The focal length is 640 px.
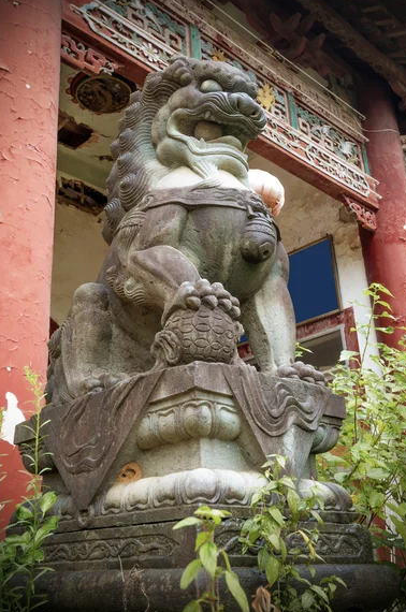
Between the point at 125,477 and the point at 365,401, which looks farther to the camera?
the point at 365,401

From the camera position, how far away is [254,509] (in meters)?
1.37

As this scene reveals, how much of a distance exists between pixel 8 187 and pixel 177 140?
154 cm

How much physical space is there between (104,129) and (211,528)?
5.76 metres

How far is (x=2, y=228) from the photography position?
3.21 meters

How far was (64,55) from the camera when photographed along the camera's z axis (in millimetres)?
4129

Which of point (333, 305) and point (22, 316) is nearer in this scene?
point (22, 316)

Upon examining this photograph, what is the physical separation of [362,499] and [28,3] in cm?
330

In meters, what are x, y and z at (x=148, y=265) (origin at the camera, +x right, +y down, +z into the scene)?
(-0.15, -0.11, 1.79)

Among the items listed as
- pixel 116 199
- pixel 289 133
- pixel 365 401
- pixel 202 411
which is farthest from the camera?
pixel 289 133

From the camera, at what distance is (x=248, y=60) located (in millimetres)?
5590

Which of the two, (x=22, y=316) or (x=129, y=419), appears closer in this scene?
(x=129, y=419)

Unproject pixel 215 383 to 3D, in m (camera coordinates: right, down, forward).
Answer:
(0.03, 0.19, 1.52)

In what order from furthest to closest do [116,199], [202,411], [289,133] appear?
[289,133] > [116,199] > [202,411]

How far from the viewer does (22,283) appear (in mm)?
3161

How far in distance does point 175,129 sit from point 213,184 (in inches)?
11.7

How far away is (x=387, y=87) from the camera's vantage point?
22.3 ft

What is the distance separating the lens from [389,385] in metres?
2.58

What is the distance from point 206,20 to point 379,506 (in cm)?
451

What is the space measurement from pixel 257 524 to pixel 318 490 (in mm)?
388

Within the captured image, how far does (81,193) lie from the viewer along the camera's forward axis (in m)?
7.21

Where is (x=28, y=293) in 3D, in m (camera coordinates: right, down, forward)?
(-0.87, -0.06, 3.17)

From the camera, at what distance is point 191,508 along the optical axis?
4.52 ft
